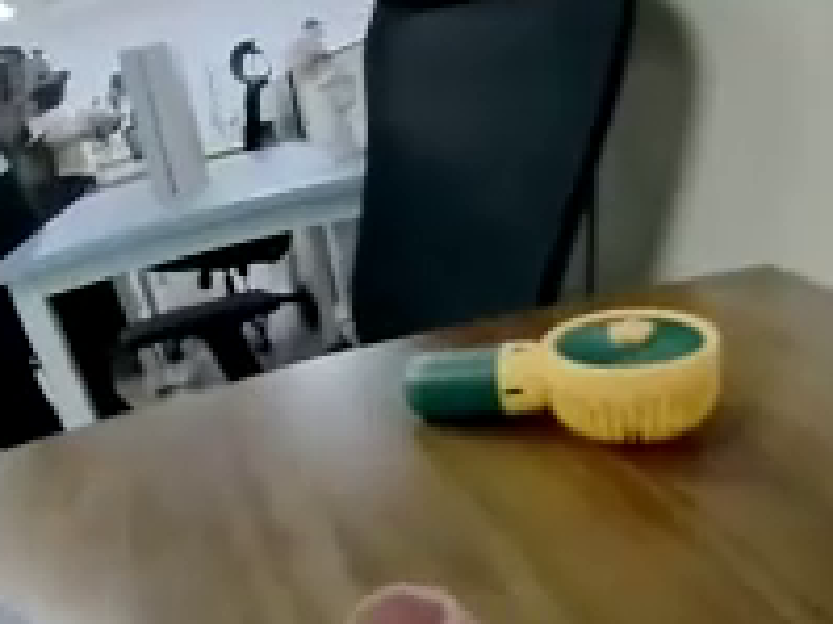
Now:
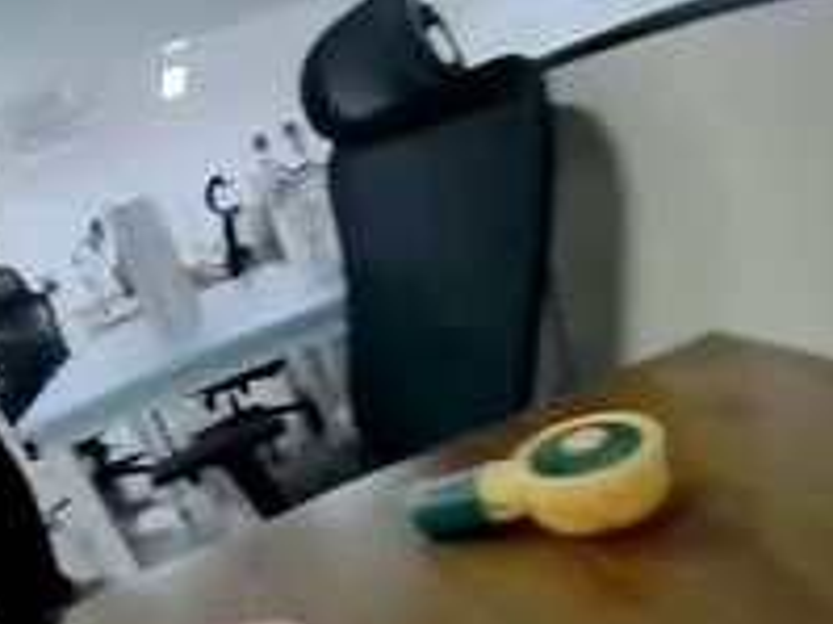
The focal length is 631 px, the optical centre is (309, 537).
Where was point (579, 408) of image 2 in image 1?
[621, 303]
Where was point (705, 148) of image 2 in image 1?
[792, 65]
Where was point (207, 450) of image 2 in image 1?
[191, 318]
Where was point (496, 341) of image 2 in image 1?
[525, 237]
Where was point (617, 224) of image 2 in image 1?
[677, 135]
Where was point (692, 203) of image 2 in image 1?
[766, 123]
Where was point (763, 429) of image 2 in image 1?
[814, 369]
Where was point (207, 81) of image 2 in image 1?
out of view
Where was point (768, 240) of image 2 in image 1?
out of view
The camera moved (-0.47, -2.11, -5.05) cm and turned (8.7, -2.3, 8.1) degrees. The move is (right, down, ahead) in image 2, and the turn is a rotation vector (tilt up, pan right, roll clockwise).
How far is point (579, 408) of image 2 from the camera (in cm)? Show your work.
Match in image 1: (621, 303)
Lens distortion: too large to triangulate
Depth by eye ≈ 45.7 cm
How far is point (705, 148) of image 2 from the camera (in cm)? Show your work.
Match in image 1: (792, 65)
Lens distortion: too large to triangulate
Depth by eye ≈ 42.0 cm
